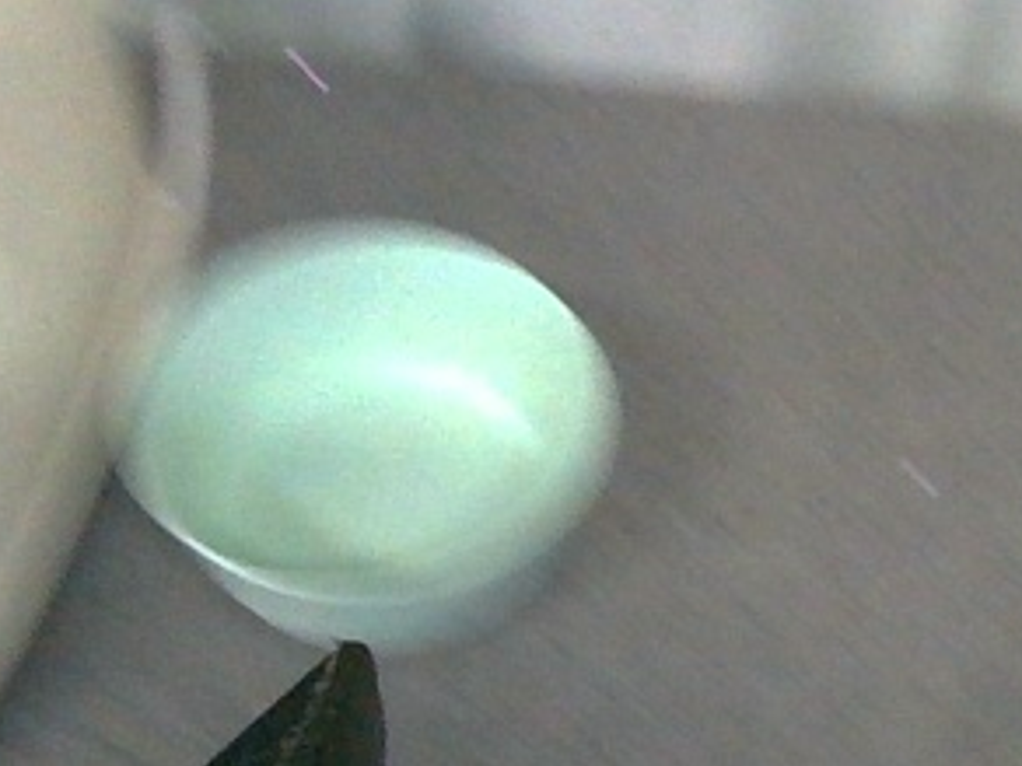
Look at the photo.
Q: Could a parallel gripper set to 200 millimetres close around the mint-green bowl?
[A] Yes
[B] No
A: A
